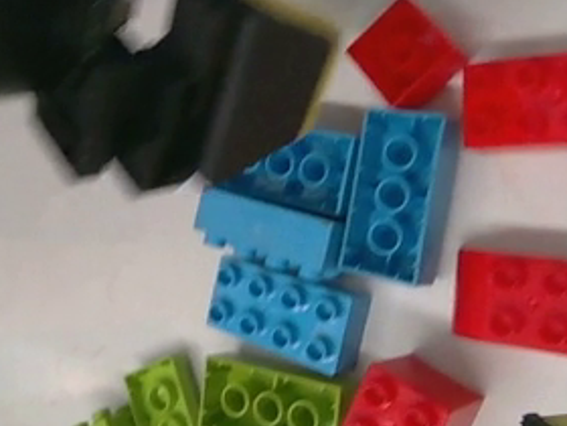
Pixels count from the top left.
Which is nearer in depth, the surface at (132, 86) or the surface at (363, 313)?
the surface at (132, 86)
How far does the surface at (399, 118) lie from the point of view of this shot? A rough figure will do.
approximately 0.31 m
Find the depth of the surface at (325, 250). A rough figure will do.
approximately 0.31 m
does the surface at (531, 398) sit further than 0.16 m away from the lens
Return a boolean.
true
Tell me how far it is between the surface at (474, 400) and the surface at (363, 313). A rough figure will do.
approximately 0.05 m
depth of the surface at (369, 84)
A rough figure will do.
approximately 0.34 m
Camera-to-surface at (474, 400) range? A rough figure will do.
approximately 0.30 m
